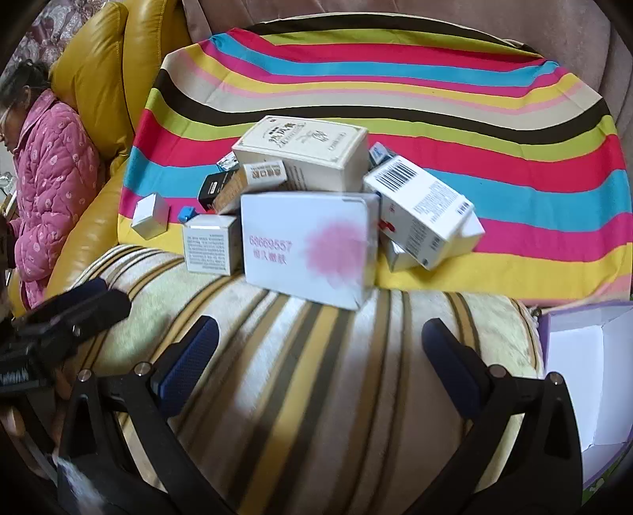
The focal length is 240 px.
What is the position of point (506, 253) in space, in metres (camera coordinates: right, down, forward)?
(0.180, 0.007, 0.185)

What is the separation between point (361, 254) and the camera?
13.3 centimetres

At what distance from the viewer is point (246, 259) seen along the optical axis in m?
0.162

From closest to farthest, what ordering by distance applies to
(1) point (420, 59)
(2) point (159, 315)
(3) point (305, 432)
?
(3) point (305, 432)
(2) point (159, 315)
(1) point (420, 59)

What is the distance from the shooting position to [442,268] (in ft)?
0.624

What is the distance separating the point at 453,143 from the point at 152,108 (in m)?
0.484

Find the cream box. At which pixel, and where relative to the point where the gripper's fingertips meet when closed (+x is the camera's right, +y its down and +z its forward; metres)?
(300,152), offset (-0.014, -0.099, 0.024)

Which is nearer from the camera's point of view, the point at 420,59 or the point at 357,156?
the point at 357,156

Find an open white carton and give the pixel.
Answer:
(585, 376)

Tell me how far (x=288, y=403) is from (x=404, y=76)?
571mm

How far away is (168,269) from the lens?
0.179 metres

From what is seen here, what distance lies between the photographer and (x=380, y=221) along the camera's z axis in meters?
0.162

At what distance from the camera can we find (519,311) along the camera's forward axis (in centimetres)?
14.1

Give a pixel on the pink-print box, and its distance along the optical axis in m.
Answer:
[309,246], 0.142 m

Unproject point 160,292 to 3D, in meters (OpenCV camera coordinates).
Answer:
(-0.120, 0.034, 0.153)

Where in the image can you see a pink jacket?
(52, 178)

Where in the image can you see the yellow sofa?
(103, 79)

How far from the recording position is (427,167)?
0.255 m

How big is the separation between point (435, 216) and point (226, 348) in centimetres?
13.5

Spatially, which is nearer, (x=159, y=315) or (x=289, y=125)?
(x=159, y=315)

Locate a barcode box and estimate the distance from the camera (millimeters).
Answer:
[419,214], 130 millimeters

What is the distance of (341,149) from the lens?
5.89 inches

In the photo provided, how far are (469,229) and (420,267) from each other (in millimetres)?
54
